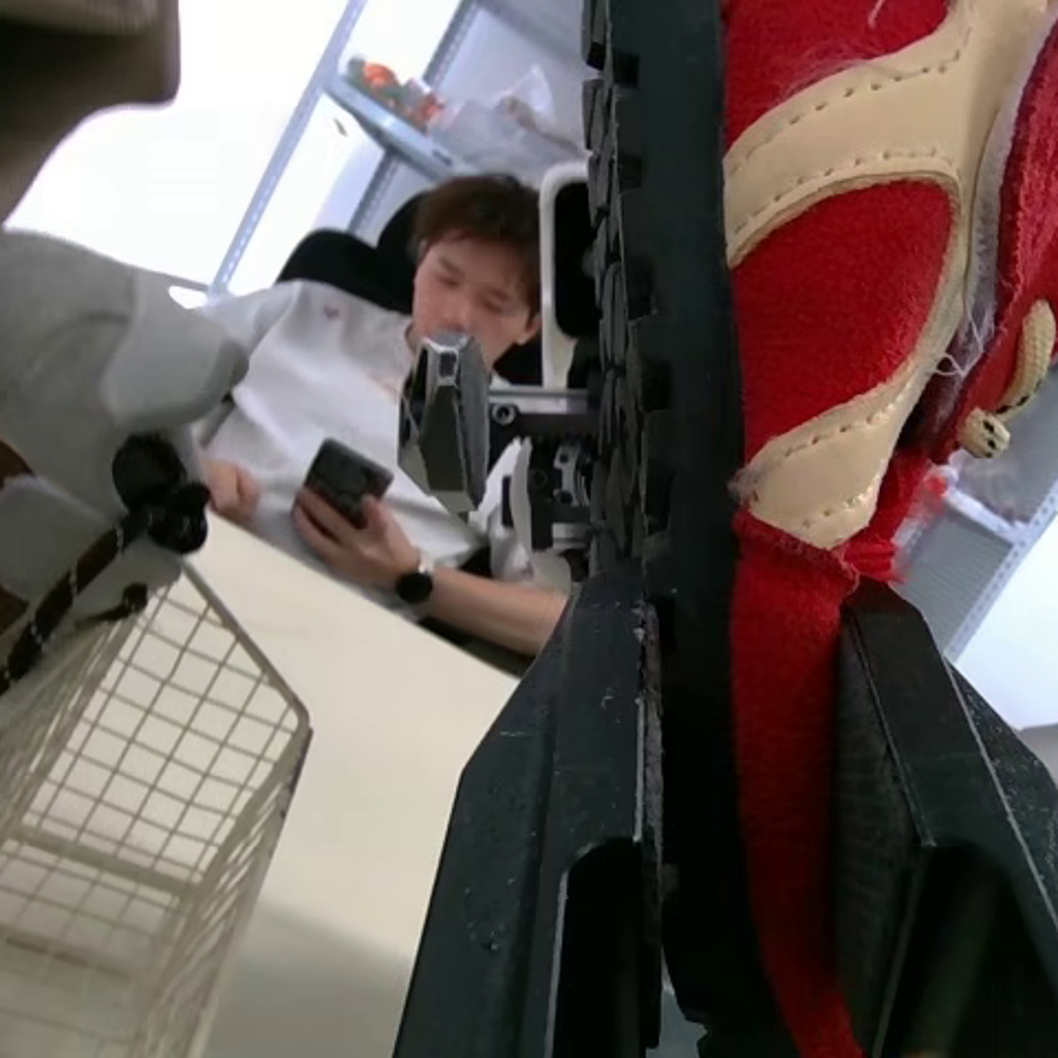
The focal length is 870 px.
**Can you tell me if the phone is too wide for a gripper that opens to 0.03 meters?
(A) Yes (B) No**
(A)

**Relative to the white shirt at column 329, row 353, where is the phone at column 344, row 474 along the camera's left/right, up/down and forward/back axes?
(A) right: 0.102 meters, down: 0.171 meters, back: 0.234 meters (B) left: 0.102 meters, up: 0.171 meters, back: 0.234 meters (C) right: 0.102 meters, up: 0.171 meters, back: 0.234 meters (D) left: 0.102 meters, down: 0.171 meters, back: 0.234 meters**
(A)

